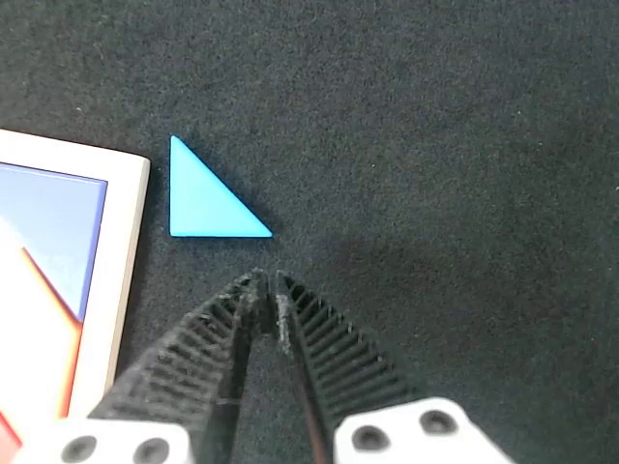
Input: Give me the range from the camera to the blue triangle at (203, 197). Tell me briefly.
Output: Roughly 15.2 cm.
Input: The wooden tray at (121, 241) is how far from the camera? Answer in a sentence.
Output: It's about 15.2 cm away.
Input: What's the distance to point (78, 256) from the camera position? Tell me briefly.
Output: 15.1 cm, roughly.
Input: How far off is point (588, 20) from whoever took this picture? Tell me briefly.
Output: Roughly 16.8 cm.
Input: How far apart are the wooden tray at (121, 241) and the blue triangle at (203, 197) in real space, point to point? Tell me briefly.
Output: Somewhere around 3.2 cm.
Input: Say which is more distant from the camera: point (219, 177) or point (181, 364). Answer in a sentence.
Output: Point (219, 177) is more distant.
